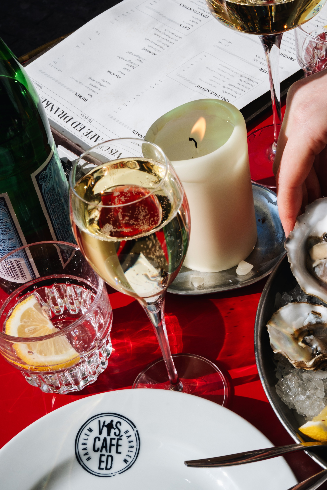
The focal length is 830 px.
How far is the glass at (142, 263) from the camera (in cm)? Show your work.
Edges: (119, 139), (173, 391)
Real size ≈ 15.7 cm
Size in pixels = √((173 − 119)² + (391 − 139)²) = 258 px
Depth = focal length × real size ÷ size in pixels = 830 × 15.7 ÷ 258 = 50.5 cm
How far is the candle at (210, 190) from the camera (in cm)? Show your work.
Edges: (185, 103), (236, 265)
Real size ≈ 12.9 cm
Size in pixels = √((236 − 185)² + (265 − 103)²) = 170 px
Depth = focal length × real size ÷ size in pixels = 830 × 12.9 ÷ 170 = 63.0 cm
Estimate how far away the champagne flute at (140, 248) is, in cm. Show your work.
Edges: (161, 150), (170, 389)
Real size ≈ 14.5 cm
Size in pixels = √((170 − 161)² + (389 − 150)²) = 239 px
Depth = focal length × real size ÷ size in pixels = 830 × 14.5 ÷ 239 = 50.4 cm
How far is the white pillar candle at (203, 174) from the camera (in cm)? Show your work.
Edges: (186, 103), (236, 265)
Real size ≈ 12.9 cm
Size in pixels = √((236 − 186)² + (265 − 103)²) = 170 px
Depth = focal length × real size ÷ size in pixels = 830 × 12.9 ÷ 170 = 63.0 cm
